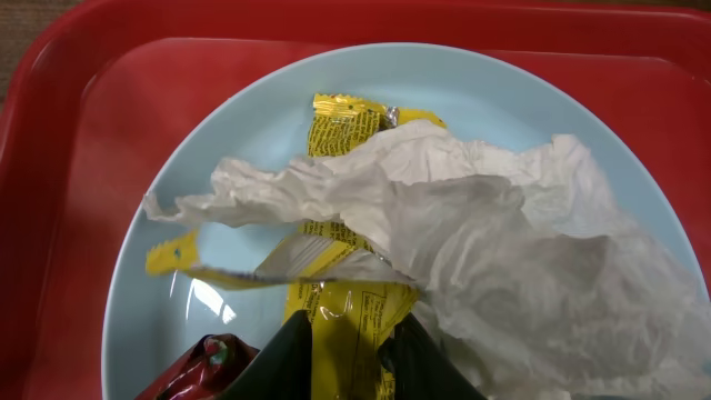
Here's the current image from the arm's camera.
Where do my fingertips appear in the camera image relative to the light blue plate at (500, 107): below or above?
Below.
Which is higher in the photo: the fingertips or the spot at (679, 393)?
The fingertips.
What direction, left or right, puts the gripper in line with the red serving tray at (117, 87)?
Left.
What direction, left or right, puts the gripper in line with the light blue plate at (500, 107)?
Right.
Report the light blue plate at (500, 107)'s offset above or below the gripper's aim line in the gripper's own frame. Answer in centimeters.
4.4 centimeters up.
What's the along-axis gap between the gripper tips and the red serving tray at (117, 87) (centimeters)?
About 7.8 centimeters.
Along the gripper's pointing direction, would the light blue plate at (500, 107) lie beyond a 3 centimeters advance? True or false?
True.
